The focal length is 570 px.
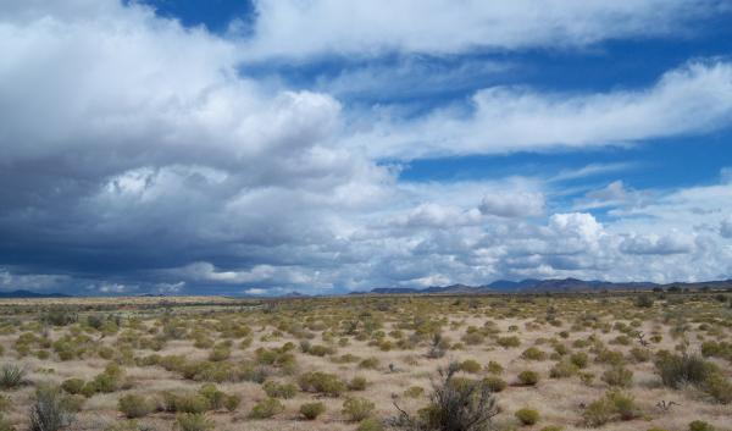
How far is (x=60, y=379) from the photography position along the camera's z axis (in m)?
20.7

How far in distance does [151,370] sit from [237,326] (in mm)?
15613

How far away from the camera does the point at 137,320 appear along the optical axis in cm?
4541

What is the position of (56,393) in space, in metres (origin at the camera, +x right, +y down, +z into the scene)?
(-8.74, 5.04, 16.20)

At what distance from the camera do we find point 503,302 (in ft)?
232

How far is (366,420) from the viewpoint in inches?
533

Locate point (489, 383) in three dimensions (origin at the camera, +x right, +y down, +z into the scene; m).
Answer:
(3.87, 5.26, 17.91)

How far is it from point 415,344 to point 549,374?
31.0 ft

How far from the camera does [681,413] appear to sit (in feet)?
47.7

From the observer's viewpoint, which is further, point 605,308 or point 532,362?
point 605,308

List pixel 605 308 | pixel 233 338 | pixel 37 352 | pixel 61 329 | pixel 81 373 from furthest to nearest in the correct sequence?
pixel 605 308, pixel 61 329, pixel 233 338, pixel 37 352, pixel 81 373

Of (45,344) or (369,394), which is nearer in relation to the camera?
(369,394)

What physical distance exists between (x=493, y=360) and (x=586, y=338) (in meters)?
9.62

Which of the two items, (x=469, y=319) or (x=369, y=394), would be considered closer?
(x=369, y=394)

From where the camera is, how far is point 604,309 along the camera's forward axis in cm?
5234

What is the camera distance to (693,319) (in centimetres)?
3916

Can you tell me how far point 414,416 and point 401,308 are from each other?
4835cm

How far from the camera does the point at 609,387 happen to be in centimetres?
1781

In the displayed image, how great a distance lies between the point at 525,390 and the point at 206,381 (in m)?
11.0

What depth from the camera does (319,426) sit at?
14539 millimetres

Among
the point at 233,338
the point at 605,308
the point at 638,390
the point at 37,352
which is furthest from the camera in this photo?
the point at 605,308

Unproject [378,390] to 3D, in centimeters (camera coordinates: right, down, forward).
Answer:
(41, 564, 1853)

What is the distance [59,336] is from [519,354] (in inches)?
1083
